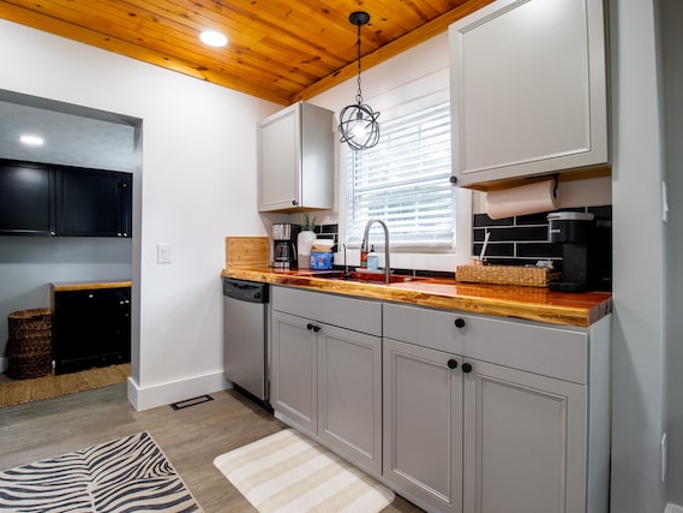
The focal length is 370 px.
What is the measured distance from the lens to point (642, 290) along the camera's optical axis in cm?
132

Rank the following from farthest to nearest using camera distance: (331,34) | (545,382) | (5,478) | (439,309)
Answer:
(331,34), (5,478), (439,309), (545,382)

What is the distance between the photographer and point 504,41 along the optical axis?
1.64 m

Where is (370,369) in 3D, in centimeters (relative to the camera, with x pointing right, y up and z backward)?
(13, -54, -178)

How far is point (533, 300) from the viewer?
1.30 metres

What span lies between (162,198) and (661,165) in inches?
111

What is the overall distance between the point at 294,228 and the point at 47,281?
2.86 metres

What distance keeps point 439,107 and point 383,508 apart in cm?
215

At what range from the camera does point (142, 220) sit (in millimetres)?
2615

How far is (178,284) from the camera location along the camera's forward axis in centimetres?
280

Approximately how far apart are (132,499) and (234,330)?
4.19 feet

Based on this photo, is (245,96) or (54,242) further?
(54,242)

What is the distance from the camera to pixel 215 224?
2995 mm

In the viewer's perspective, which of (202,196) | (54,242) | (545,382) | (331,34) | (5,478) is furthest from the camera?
(54,242)

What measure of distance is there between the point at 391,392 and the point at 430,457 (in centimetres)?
29

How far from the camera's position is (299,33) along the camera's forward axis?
7.97 feet

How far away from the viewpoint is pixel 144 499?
1672 millimetres

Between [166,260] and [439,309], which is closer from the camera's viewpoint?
[439,309]

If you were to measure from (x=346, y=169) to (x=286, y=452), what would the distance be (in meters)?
2.01

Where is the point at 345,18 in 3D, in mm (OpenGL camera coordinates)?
(19, 1452, -2272)

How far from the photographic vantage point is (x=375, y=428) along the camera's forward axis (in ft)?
5.76

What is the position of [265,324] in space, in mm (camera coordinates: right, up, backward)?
(-509, -458, -2468)

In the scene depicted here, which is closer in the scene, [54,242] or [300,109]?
[300,109]
